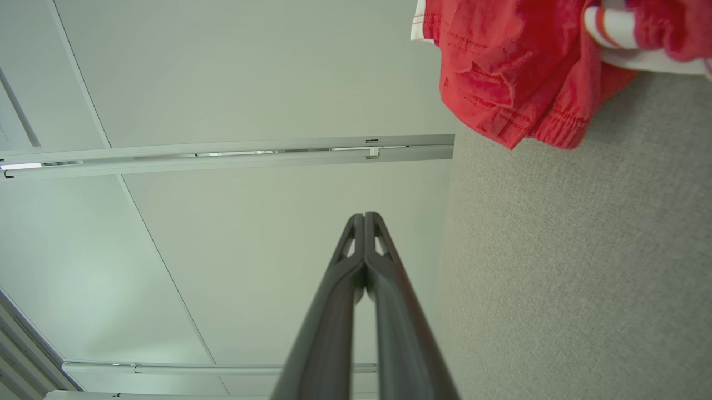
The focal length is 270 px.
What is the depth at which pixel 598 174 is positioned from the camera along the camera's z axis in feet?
0.458

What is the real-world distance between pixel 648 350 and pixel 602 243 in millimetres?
53

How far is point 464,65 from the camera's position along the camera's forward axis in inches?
5.85

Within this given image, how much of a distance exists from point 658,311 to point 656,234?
0.035 m

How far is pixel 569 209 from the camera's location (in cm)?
16.2

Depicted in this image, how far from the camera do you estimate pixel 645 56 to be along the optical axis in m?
0.101

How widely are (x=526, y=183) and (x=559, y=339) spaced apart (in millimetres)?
108

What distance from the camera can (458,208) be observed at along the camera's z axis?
337 mm

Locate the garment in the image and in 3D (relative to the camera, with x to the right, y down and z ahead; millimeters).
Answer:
(500, 66), at (68, -62, 126)

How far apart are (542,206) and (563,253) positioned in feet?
0.110

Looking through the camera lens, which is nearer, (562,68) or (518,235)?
(562,68)

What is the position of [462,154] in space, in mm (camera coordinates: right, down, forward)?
(124, -51, 315)

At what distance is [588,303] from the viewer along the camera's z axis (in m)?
0.153

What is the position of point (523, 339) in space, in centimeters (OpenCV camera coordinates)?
(13.6, 11.4, 21.7)

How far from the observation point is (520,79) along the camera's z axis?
126 millimetres

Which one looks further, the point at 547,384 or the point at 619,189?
the point at 547,384

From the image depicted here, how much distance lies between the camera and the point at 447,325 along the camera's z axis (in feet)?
1.362
